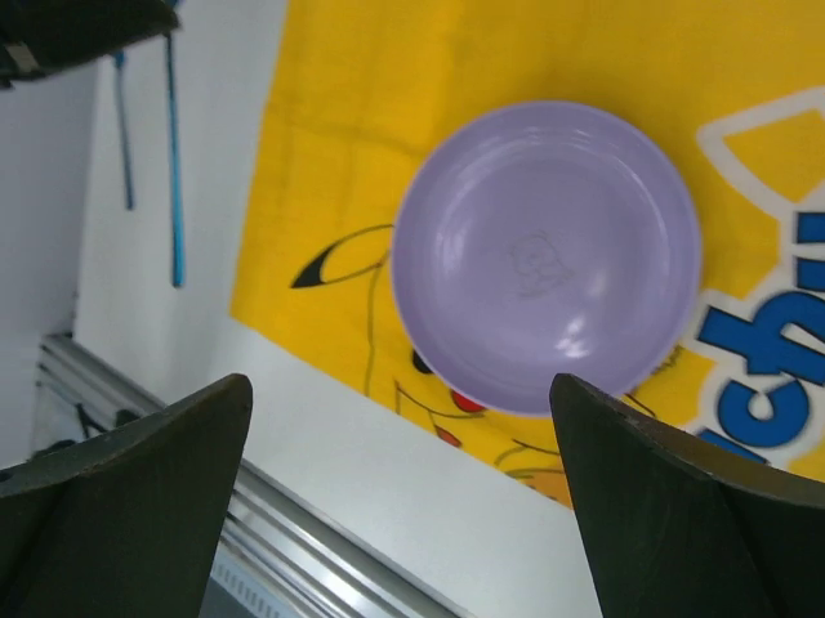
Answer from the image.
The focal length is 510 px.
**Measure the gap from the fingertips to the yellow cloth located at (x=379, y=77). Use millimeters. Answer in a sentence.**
Distance from the claw tips to the yellow cloth located at (x=379, y=77) is estimated at 319 mm.

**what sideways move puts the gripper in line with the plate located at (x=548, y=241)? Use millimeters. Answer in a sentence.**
The sideways correction needed to align the end effector with the plate located at (x=548, y=241) is 94 mm to the right.

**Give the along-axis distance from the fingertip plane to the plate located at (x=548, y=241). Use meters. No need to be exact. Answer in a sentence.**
Counting only the direction the gripper points, the plate located at (x=548, y=241) is ahead of the jaw tips by 0.17 m.

